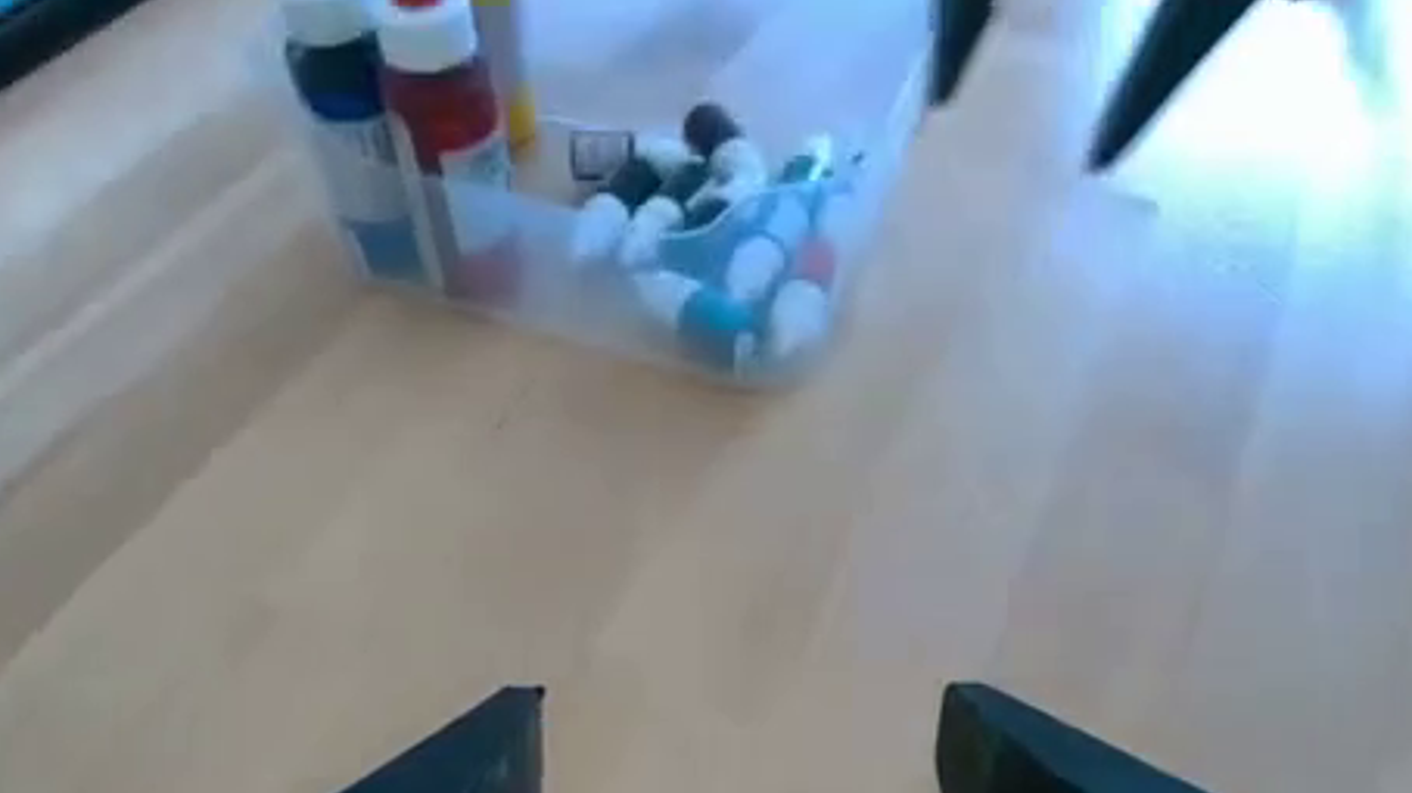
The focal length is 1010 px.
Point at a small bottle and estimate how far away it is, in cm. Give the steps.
Position in the image: (446, 132)
Opposite edges: (401, 151), (501, 131)
Size in the image = √((501 - 401)² + (151 - 131)²) = 102 px
Real size ≈ 3.2 cm
Distance = focal length × real size / size in the image = 1010 × 3.2 / 102 = 31.7 cm
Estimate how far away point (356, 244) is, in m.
0.341
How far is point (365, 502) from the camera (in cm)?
31.5
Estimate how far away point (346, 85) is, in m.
0.302
